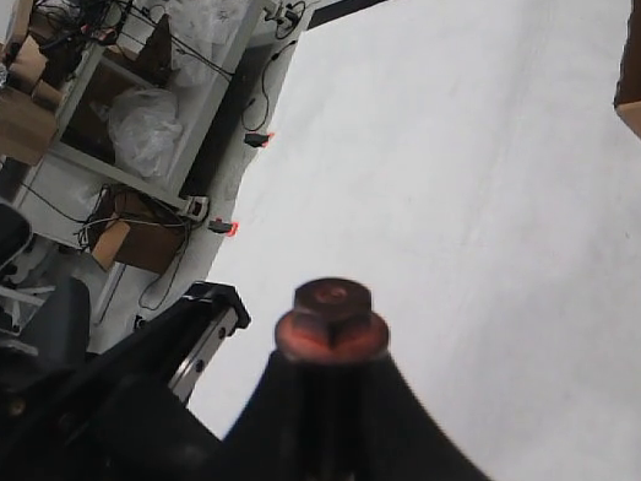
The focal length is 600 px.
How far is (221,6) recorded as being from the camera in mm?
2444

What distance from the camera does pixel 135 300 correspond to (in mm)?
2553

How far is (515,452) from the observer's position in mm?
378

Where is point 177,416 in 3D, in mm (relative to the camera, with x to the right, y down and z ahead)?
(-34, 42, 148)

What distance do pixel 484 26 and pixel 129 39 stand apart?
2.53 m

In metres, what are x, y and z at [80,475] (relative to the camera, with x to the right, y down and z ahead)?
(-0.057, 0.055, 0.148)

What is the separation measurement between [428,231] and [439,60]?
17.5 cm

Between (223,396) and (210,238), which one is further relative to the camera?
(210,238)

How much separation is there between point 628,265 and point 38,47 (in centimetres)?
217.2

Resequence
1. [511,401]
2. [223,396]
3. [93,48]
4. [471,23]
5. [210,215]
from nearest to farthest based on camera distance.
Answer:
[511,401] → [471,23] → [223,396] → [93,48] → [210,215]

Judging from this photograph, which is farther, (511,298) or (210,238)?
(210,238)

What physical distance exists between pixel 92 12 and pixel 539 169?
2.15 metres

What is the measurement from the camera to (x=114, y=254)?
7.365ft

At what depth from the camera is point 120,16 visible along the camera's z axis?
2151 millimetres

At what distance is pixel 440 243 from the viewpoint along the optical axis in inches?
18.94

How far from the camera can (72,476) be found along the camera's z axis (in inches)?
5.78

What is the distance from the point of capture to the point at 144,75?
8.399 feet

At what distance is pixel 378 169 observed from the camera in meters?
0.57

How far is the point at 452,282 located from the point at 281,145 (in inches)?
13.41

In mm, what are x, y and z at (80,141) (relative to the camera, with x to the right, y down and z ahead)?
(-960, -395, 2409)

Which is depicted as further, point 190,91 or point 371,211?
point 190,91

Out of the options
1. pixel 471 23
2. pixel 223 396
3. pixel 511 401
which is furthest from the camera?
pixel 223 396

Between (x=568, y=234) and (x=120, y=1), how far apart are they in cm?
212.2
